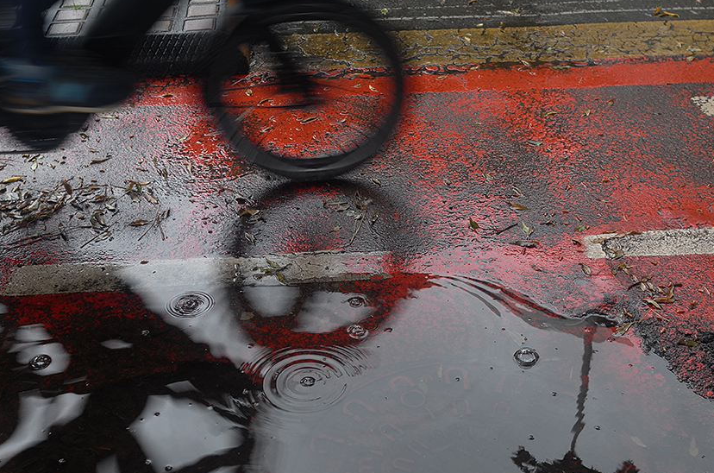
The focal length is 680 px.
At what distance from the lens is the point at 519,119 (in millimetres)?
4617

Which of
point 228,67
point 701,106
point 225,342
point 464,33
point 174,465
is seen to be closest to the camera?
point 174,465

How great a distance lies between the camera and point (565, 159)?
420cm

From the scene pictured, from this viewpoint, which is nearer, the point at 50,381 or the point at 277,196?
the point at 50,381

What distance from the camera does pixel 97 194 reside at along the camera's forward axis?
4.10 m

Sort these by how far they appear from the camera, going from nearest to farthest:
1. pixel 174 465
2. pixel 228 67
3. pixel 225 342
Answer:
pixel 174 465
pixel 225 342
pixel 228 67

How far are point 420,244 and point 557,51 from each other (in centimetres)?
265

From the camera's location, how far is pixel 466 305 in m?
3.21

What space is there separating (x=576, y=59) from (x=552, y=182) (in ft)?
5.77

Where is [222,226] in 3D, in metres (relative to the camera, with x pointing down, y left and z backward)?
(-0.05, 0.75, -3.83)

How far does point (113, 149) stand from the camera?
4.51m

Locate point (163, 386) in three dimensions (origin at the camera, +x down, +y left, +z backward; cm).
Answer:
(64, 82, -289)

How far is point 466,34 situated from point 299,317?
3404mm

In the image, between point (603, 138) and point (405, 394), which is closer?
point (405, 394)

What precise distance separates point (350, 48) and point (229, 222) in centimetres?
202

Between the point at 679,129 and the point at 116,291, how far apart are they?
358 cm

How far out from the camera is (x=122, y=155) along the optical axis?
445cm

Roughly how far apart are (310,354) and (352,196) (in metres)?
1.24

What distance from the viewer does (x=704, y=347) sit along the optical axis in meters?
2.92

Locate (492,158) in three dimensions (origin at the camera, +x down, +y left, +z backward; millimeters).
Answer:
(-486, -850, -4250)

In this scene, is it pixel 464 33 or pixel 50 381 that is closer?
pixel 50 381

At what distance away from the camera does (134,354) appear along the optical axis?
3053mm

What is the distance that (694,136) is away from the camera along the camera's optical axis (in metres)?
4.34
